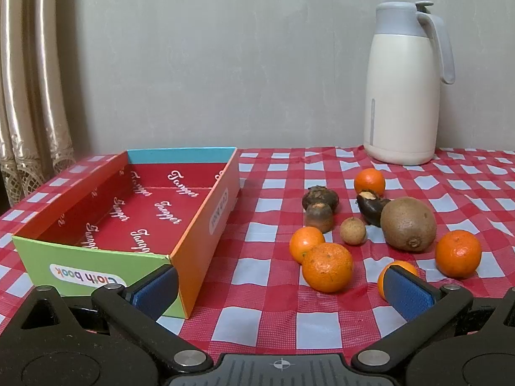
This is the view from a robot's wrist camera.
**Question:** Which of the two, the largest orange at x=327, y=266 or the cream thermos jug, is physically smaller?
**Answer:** The largest orange

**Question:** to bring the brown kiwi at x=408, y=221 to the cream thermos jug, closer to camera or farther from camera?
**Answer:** Farther

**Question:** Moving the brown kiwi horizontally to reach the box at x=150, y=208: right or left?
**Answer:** Left

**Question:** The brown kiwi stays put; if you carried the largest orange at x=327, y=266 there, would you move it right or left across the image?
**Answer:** Right

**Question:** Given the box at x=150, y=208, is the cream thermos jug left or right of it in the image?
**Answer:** Right

